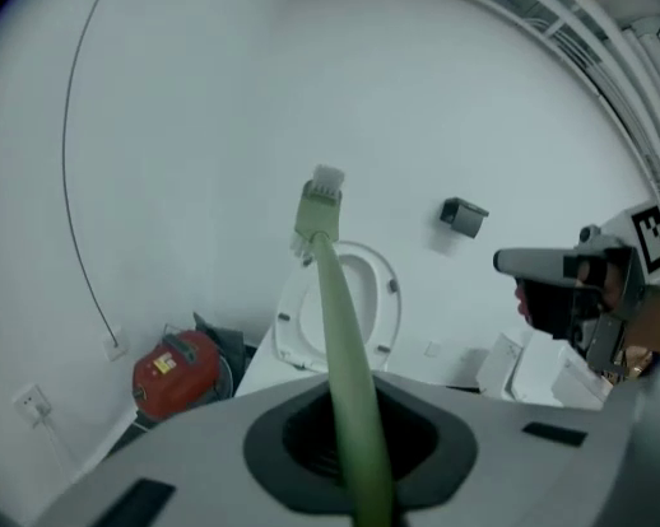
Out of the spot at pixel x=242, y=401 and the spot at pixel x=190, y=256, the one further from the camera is the spot at pixel x=190, y=256.
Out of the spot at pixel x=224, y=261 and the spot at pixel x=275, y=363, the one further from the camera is the spot at pixel x=224, y=261.
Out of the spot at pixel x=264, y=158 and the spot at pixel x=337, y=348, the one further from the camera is the spot at pixel x=264, y=158.
